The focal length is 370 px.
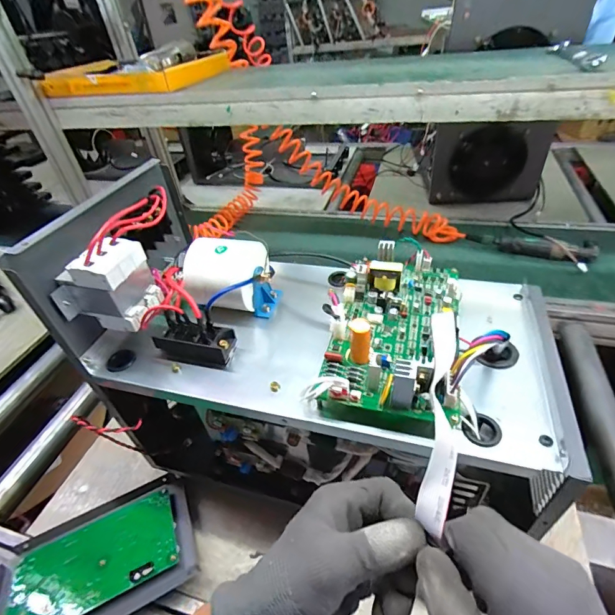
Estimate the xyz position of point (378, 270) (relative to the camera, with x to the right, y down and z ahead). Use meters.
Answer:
(0.075, -0.040, 0.397)

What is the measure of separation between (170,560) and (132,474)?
0.162m

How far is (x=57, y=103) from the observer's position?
2.641ft

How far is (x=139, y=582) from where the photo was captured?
0.424 m

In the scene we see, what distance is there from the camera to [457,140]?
3.366 ft

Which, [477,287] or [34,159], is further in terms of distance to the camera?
[34,159]

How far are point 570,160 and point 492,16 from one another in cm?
72.4

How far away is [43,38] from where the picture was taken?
2.805 feet

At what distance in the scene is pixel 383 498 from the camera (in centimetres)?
25.8

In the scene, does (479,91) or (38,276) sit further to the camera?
(479,91)

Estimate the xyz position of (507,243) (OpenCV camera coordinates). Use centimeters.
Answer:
(48.3, -15.6, 89.9)

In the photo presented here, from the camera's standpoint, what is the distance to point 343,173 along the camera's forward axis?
1433 mm

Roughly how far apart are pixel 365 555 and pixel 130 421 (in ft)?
0.997

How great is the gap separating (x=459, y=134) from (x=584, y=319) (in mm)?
583

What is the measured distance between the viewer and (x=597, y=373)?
24.91 inches

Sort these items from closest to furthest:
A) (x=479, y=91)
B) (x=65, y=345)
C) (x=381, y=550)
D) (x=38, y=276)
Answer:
(x=381, y=550) → (x=38, y=276) → (x=65, y=345) → (x=479, y=91)

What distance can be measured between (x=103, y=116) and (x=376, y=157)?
1104 millimetres

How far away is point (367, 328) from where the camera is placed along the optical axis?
31.9 centimetres

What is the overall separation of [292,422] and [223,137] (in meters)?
1.414

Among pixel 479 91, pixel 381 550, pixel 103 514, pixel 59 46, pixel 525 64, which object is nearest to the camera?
pixel 381 550

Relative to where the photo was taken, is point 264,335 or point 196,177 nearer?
point 264,335

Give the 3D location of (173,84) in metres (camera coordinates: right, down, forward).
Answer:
(-0.257, -0.428, 0.713)

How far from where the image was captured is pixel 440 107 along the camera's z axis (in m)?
0.607
